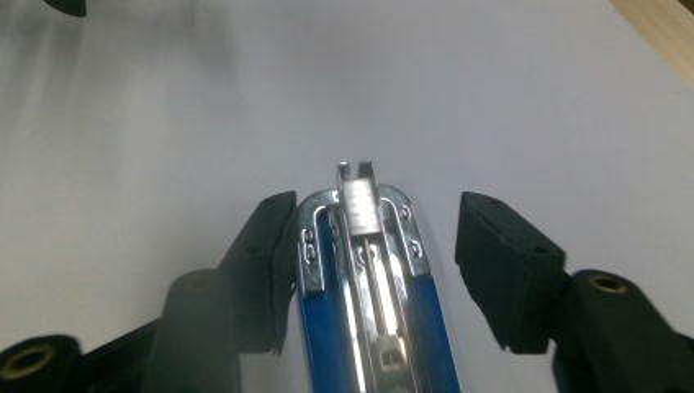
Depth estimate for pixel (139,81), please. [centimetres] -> ~22.4 cm.
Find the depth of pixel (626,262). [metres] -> ~0.164 m.
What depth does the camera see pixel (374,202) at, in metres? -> ~0.138 m.
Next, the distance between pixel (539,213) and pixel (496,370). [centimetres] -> ~8.0 cm.
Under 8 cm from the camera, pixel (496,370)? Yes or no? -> No.
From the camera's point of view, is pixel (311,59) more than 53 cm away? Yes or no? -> No.
